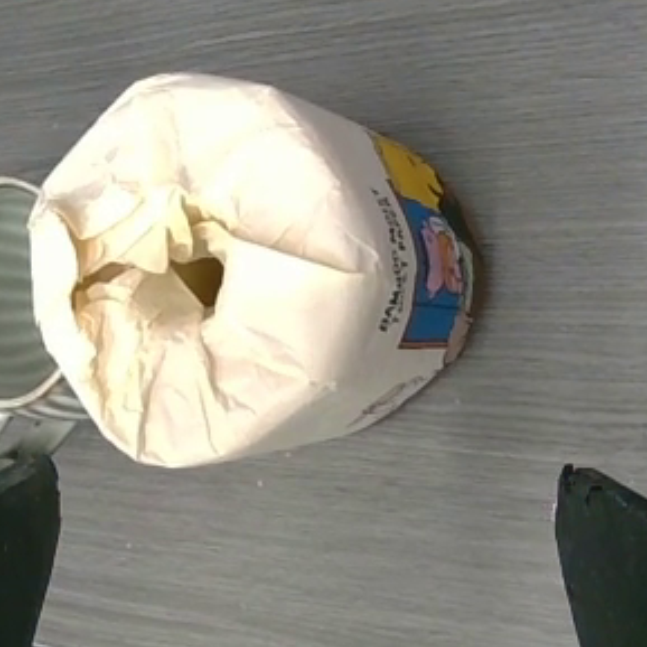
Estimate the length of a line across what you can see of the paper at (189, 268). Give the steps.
Real size ~ 14.4 cm
Edges: (35, 296), (462, 220)
Apparent size = sqrt((462 - 35)**2 + (296 - 220)**2) = 434 px
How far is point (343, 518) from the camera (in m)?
0.355
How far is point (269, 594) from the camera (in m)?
0.370
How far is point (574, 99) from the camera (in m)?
0.313
